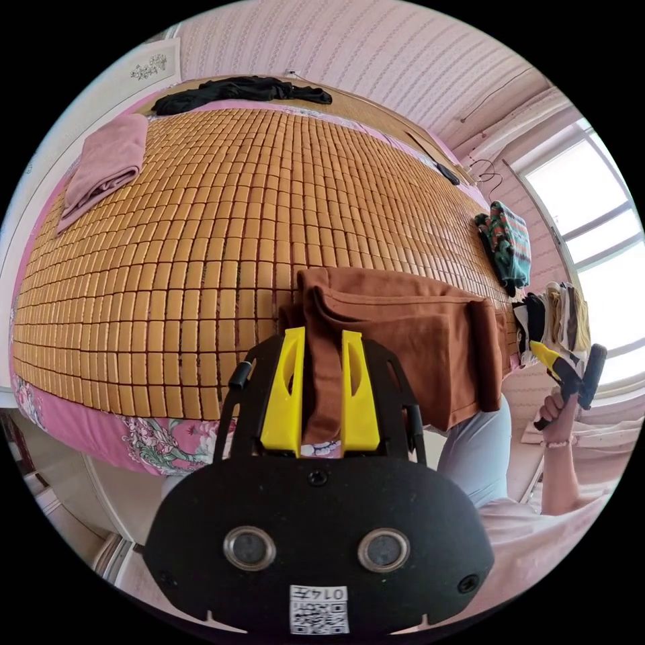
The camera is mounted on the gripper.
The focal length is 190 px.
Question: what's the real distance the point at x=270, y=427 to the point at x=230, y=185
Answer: 14.0 in or so.

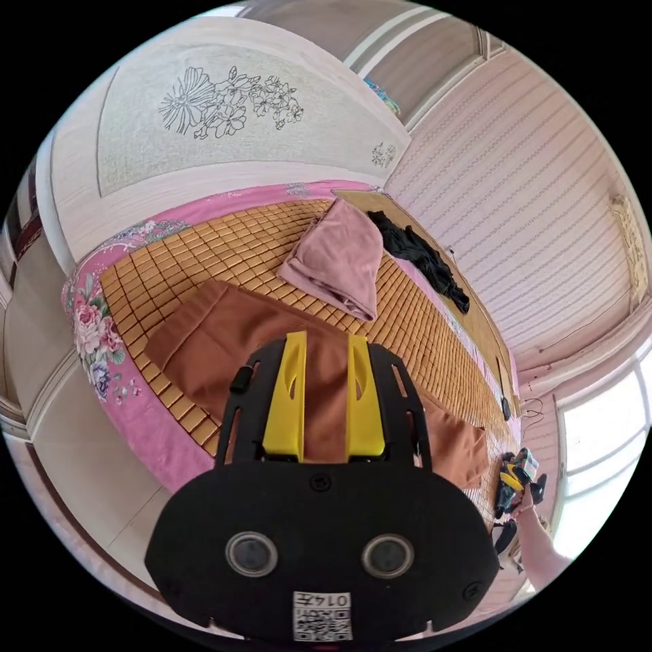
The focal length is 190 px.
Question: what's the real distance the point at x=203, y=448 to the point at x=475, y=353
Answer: 43.6 in or so.

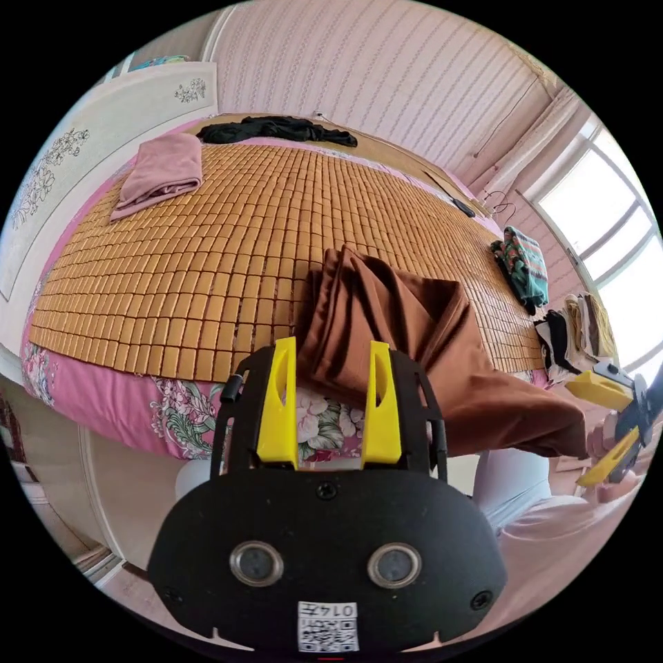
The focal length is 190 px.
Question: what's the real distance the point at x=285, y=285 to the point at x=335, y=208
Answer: 10.3 in or so.

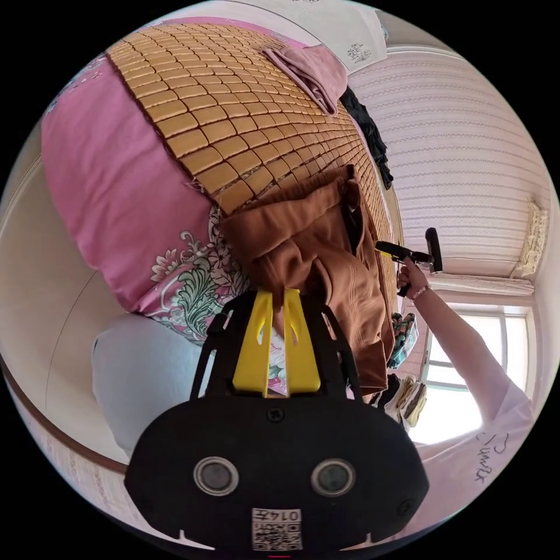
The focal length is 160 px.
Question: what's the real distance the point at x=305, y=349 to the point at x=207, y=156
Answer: 6.7 in or so.

